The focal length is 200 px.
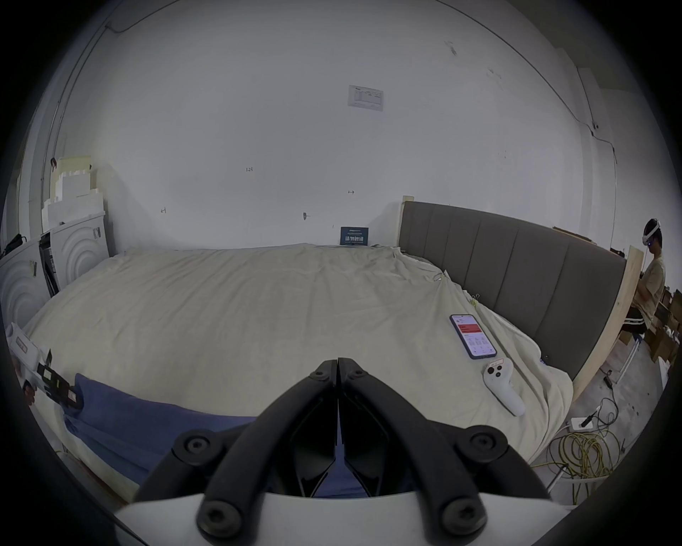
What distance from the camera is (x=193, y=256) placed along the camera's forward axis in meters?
0.88

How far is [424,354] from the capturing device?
38.7 centimetres

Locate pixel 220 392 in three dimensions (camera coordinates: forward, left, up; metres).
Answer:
(0.269, 0.208, -0.205)

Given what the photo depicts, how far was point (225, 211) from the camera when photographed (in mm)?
1056

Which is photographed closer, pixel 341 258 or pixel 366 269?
pixel 366 269

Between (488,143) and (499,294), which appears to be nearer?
(499,294)

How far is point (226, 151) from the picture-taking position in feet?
3.03

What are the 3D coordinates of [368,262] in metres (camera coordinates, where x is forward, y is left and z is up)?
(0.897, -0.124, 0.051)

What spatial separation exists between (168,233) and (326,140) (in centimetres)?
118.1

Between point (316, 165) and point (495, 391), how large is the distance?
1.24 m

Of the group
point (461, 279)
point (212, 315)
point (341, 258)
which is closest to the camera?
point (212, 315)

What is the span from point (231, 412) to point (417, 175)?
56.38 inches

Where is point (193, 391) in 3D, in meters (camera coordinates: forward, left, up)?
(0.254, 0.260, -0.208)

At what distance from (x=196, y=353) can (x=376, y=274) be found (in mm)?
641

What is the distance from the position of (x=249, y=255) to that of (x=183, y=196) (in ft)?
2.17

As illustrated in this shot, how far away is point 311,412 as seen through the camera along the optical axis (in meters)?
0.07

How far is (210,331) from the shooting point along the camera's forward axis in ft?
1.32

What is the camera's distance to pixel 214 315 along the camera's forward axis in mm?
458

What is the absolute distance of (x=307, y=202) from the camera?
1128 millimetres

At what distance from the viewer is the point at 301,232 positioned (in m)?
1.19

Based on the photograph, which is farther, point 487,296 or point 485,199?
point 485,199

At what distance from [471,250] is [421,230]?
14.16 inches

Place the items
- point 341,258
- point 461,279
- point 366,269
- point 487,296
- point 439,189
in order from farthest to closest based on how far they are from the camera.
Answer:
point 439,189 > point 341,258 > point 366,269 > point 461,279 > point 487,296
